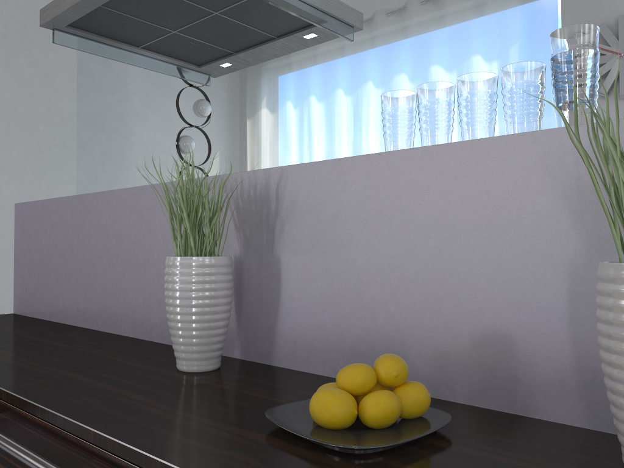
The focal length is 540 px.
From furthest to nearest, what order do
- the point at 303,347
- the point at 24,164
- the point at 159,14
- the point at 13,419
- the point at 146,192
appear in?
1. the point at 24,164
2. the point at 159,14
3. the point at 146,192
4. the point at 303,347
5. the point at 13,419

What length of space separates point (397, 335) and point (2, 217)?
10.0 feet

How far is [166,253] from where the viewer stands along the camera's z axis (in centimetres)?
149

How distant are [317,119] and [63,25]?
3.00 m

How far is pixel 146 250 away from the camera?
5.11ft

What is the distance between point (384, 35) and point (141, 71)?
7.30 feet

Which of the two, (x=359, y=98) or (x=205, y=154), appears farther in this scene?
(x=205, y=154)

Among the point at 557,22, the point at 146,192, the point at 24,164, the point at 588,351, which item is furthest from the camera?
the point at 557,22

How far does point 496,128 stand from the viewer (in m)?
3.88

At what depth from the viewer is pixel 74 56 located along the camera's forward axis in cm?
362

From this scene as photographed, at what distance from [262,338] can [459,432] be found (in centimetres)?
57

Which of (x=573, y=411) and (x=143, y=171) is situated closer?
(x=573, y=411)

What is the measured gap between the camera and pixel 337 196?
1100 millimetres

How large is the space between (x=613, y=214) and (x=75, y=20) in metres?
2.17

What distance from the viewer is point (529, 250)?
0.85 meters

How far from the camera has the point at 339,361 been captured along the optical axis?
1.09 meters

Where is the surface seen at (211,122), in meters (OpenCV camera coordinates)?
(-1.03, -1.15, 5.58)

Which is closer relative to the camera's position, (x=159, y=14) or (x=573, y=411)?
(x=573, y=411)

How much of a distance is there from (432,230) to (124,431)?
1.95 feet

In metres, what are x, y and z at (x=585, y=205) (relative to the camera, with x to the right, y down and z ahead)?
(0.40, -0.04, 0.80)

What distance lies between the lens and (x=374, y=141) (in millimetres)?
4584

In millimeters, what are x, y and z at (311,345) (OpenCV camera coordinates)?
(-1, 236, 1139)

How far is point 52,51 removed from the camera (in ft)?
11.5
